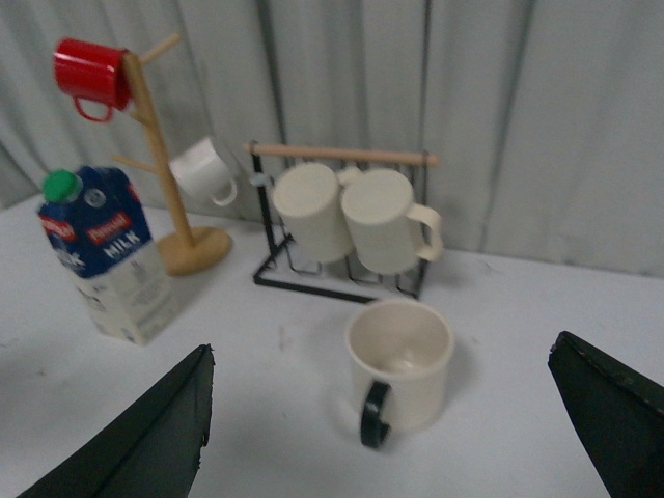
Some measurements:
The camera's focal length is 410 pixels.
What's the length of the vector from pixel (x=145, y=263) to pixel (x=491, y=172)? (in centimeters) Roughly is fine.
42 cm
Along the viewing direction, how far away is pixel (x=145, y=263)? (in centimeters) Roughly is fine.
47 cm
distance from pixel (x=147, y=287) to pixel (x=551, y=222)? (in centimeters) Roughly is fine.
50 cm
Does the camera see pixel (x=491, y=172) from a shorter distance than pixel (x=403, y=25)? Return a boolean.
false
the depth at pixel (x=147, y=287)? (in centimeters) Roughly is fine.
48 cm
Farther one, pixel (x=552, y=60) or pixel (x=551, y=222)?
pixel (x=551, y=222)
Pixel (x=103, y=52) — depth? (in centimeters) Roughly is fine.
44 cm
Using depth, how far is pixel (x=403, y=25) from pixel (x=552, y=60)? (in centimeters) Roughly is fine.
15 cm
